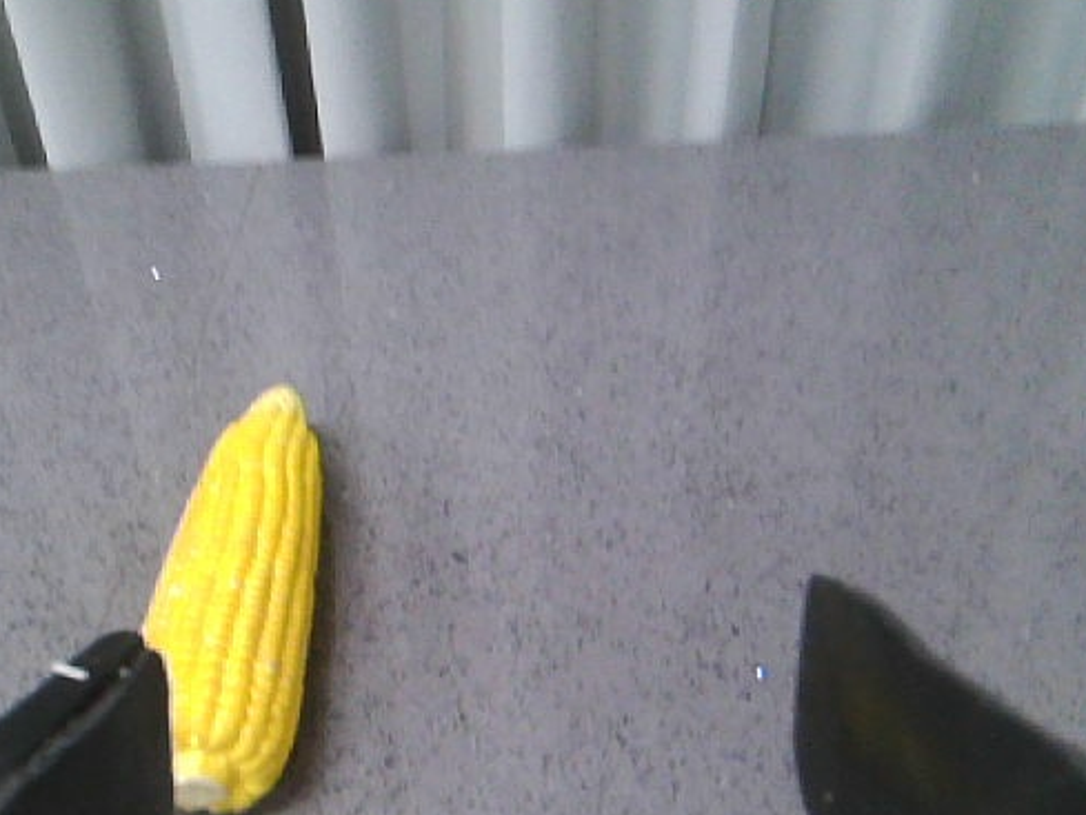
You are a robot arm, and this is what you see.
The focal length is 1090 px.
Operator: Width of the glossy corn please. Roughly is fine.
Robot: Around 0.05 m
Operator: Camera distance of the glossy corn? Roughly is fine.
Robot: Around 0.33 m
